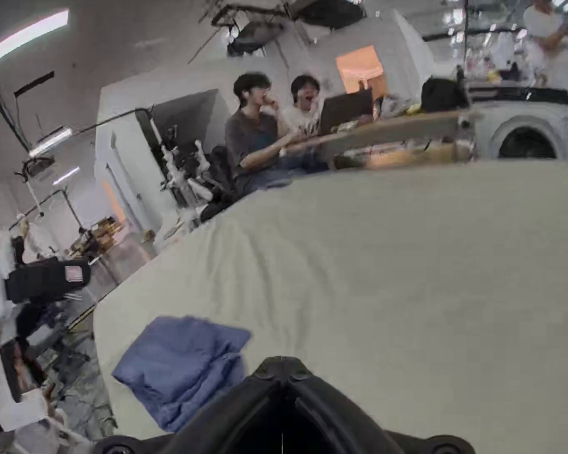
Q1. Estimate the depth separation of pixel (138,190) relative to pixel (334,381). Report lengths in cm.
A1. Approx. 404.2 cm

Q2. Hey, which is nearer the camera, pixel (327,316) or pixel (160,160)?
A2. Pixel (327,316)

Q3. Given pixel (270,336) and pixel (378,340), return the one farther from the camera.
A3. Pixel (270,336)

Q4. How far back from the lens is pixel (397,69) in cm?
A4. Approx. 437.7 cm

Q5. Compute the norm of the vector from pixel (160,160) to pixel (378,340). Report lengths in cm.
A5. Approx. 436.4 cm

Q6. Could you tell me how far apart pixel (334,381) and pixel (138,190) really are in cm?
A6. Approx. 514.4 cm

